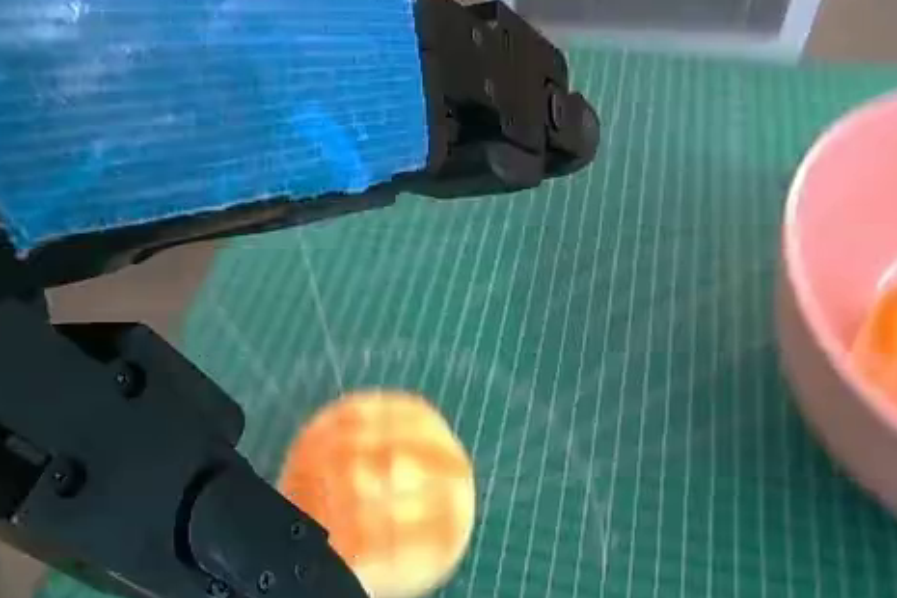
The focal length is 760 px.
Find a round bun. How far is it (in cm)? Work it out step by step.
Location: (380, 469)
Opposite edges: (324, 407), (455, 566)
Apparent span = sqrt((455 - 324)^2 + (566 - 407)^2) = 206 px
Physical span: about 7.7 cm
Distance = focal length * physical span / apparent span = 760 * 7.7 / 206 = 28.4 cm
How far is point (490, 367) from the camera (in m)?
0.345
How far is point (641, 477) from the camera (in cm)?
30.9
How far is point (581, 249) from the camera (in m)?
0.384
